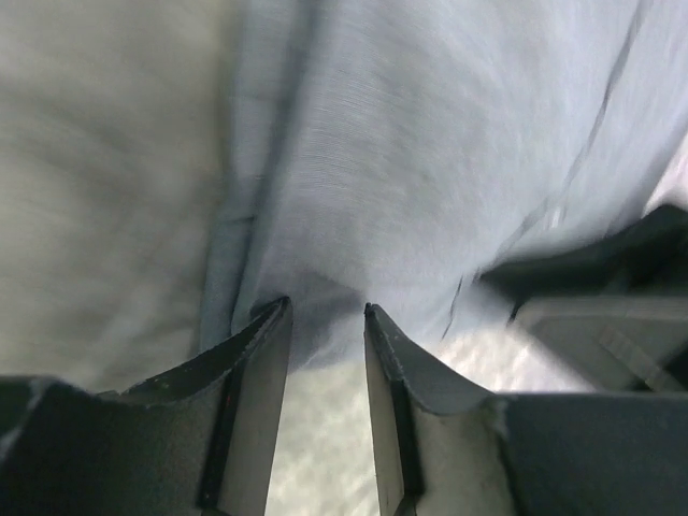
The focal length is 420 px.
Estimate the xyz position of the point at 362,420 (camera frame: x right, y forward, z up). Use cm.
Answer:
(1.1, 23.0, -8.8)

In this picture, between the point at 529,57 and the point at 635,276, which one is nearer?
the point at 529,57

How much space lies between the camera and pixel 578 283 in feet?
0.703

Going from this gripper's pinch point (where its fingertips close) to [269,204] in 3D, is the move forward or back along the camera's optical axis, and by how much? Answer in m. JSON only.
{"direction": "back", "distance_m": 0.025}

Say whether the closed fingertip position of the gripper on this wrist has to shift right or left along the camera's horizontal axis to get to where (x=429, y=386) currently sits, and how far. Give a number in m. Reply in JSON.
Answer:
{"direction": "right", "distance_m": 0.022}

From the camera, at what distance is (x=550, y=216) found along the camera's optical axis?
250 millimetres

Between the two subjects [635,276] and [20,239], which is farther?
[635,276]

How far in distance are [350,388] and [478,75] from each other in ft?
0.487

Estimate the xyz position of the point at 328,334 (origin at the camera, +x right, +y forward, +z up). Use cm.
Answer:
(-0.6, 16.9, -3.0)

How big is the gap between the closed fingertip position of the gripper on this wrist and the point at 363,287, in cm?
2.5

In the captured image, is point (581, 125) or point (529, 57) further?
point (581, 125)

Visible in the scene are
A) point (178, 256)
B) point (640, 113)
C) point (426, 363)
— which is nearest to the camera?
point (426, 363)

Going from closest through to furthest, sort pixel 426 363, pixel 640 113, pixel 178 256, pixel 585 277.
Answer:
pixel 426 363 → pixel 178 256 → pixel 585 277 → pixel 640 113

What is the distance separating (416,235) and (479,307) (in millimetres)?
91

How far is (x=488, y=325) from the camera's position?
264mm

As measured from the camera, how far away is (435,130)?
0.153 m

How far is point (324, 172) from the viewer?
13.1 cm

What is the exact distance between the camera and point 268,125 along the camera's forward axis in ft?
0.372

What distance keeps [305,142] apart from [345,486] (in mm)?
220

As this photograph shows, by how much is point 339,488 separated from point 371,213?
18.5cm

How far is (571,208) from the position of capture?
0.860 feet

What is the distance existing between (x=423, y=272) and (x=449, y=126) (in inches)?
2.49

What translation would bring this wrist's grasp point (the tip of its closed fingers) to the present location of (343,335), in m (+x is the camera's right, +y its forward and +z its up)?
(0.006, 0.026, -0.014)

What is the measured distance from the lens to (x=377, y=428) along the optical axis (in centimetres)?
10.3

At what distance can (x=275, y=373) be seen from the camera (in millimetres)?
127

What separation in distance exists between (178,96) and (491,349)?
259mm

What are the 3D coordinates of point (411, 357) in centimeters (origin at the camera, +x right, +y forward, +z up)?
(1.5, 9.4, -2.2)
